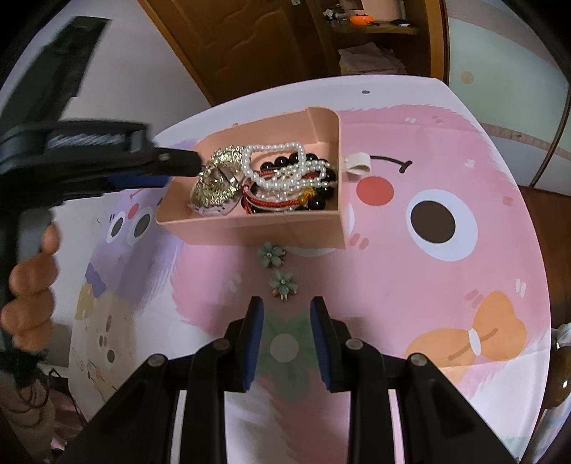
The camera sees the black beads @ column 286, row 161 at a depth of 208 mm.
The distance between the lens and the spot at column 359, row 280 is 150 mm.
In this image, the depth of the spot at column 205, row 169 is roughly 214 mm.
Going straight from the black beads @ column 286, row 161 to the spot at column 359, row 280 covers 135 mm.
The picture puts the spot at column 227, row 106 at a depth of 363 mm.
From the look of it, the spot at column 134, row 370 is 170 mm from the camera.
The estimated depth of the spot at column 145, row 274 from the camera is 226 mm.
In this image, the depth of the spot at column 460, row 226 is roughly 138 mm.
